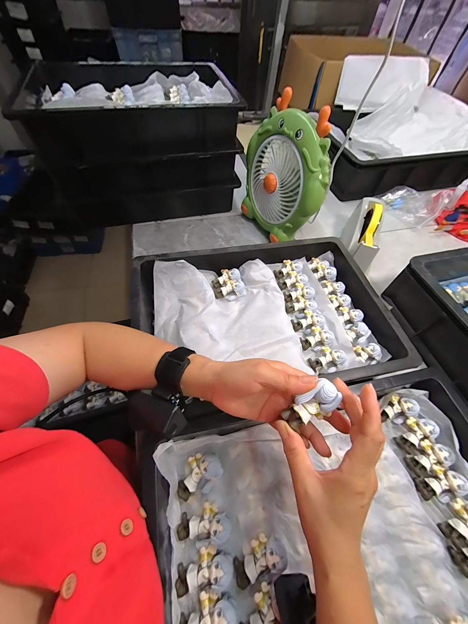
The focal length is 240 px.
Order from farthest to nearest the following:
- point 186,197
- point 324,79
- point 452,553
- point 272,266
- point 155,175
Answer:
point 324,79
point 186,197
point 155,175
point 272,266
point 452,553

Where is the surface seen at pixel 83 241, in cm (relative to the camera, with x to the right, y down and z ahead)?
(-136.4, -63.7, 213.0)

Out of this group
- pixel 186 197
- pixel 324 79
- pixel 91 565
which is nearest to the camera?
pixel 91 565

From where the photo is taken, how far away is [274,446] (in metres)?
0.35

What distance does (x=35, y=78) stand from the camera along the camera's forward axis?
2.239 ft

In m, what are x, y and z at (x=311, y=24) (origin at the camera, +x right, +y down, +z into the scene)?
(0.608, -2.272, 1.855)

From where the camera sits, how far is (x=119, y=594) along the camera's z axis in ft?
0.59

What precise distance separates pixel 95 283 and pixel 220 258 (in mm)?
1671

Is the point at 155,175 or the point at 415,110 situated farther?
the point at 415,110

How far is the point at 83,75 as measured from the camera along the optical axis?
814 millimetres

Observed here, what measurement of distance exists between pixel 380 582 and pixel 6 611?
37.2cm

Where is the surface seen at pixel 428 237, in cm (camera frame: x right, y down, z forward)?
(56.4, -21.8, 68.4)

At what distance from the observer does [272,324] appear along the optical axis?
426 millimetres

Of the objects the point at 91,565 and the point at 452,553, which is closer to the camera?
the point at 91,565

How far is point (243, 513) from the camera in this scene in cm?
31.0

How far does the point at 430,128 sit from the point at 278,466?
1.20m

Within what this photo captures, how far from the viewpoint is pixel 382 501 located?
1.054 feet

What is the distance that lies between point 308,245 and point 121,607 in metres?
0.55

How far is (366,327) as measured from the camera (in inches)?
17.09

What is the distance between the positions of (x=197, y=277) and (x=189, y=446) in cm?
29.4

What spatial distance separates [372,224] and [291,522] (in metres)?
0.57

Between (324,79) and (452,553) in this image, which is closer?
(452,553)

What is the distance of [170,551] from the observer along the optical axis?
0.27 m
